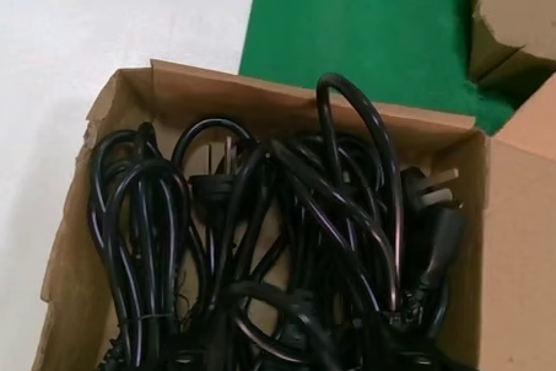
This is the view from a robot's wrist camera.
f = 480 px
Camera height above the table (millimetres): 278
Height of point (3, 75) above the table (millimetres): 0
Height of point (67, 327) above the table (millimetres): 34
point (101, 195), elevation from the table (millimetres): 45
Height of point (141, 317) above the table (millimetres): 47
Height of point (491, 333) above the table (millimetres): 47
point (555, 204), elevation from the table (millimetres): 39
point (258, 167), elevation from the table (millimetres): 30
